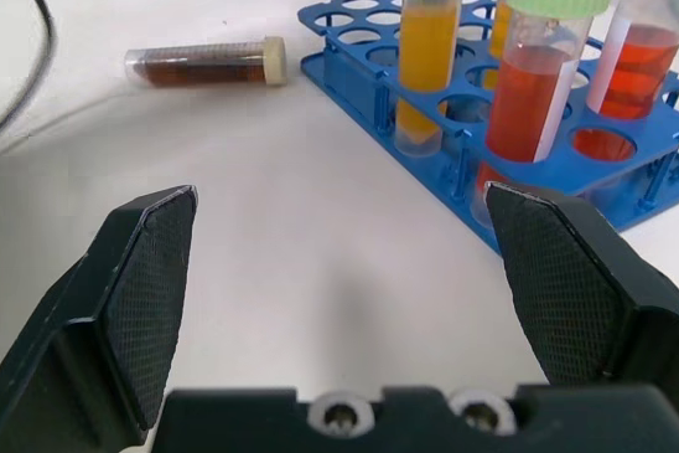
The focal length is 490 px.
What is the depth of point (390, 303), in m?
0.201
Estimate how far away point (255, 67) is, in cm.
34.2
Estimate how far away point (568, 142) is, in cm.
21.1
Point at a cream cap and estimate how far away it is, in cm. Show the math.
Position in the image: (274, 61)
Opposite edges: (272, 36), (276, 84)
Span in the image = √((276 - 272)² + (84 - 36)²) = 48 px
Real span ≈ 3.4 cm
Distance = focal length · real span / span in the image = 490 · 3.4 / 48 = 34.7 cm
